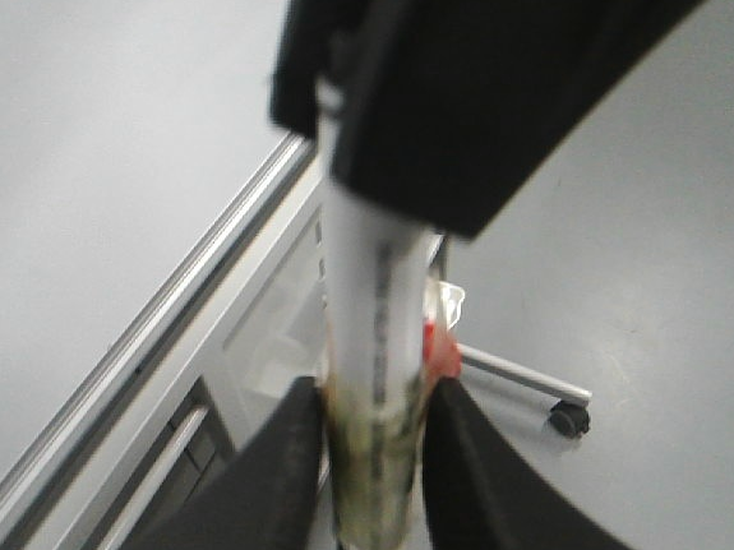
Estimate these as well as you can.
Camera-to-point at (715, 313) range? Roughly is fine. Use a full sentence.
In this image, the depth of the point at (715, 313) is roughly 1.3 m.
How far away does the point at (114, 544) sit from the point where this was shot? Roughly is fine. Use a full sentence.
The scene depth at the point at (114, 544) is 0.3 m.
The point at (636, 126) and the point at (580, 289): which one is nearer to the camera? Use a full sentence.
Between the point at (636, 126) and the point at (580, 289), the lens is nearest to the point at (580, 289).
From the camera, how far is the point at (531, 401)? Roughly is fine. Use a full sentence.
From the viewpoint of this photo, the point at (531, 401) is 1.2 m away.
